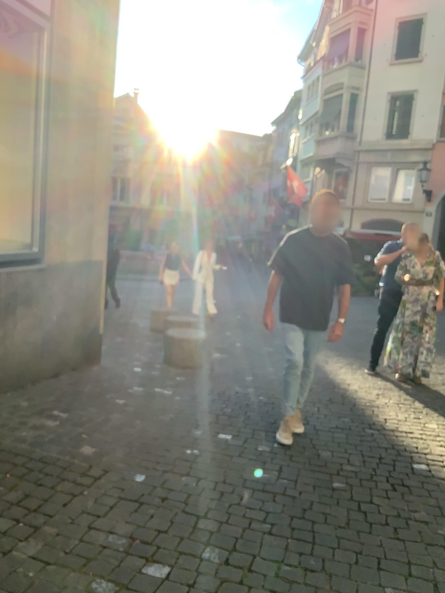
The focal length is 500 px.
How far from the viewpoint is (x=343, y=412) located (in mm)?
4398

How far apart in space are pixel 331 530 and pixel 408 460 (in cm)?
120

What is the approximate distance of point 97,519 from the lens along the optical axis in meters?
2.37

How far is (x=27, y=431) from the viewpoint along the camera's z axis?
3252 millimetres

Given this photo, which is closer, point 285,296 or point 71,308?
point 285,296

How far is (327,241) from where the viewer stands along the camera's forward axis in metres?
3.77

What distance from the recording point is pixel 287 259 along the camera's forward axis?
374cm

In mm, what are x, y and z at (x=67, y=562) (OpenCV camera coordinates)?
(-627, 1109, 2033)

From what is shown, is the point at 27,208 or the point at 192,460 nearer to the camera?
the point at 192,460

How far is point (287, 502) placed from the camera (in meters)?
2.71

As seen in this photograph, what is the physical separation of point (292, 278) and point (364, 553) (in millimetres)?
1948

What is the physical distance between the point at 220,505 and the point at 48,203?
3.00 m

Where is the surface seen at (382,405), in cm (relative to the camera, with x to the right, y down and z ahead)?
(152, 109, 472)

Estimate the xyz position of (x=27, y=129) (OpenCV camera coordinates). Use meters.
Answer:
(-1.70, -1.41, 4.39)

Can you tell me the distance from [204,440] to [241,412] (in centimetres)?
76

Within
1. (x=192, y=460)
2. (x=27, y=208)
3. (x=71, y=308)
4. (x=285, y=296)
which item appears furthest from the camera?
(x=71, y=308)

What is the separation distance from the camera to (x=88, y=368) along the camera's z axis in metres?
4.91

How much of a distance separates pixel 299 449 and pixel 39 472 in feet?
5.62

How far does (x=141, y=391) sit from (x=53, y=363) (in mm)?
884

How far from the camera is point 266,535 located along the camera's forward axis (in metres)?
2.39

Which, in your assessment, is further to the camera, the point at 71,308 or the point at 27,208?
the point at 71,308

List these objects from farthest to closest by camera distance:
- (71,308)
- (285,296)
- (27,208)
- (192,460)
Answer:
(71,308)
(27,208)
(285,296)
(192,460)

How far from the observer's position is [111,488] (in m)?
2.66
